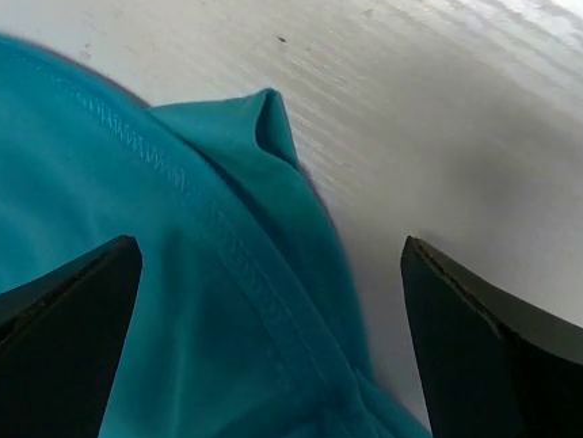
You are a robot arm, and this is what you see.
sensor-to-teal cloth at <61, 171> distance	6.8 inches.
farther one between the point at <368, 37> and the point at <3, 73>	The point at <3, 73>.
the point at <8, 415> camera depth	3.2 inches.
depth of the point at <216, 293>	6.3 inches.
the point at <548, 437> z-depth	2.7 inches.
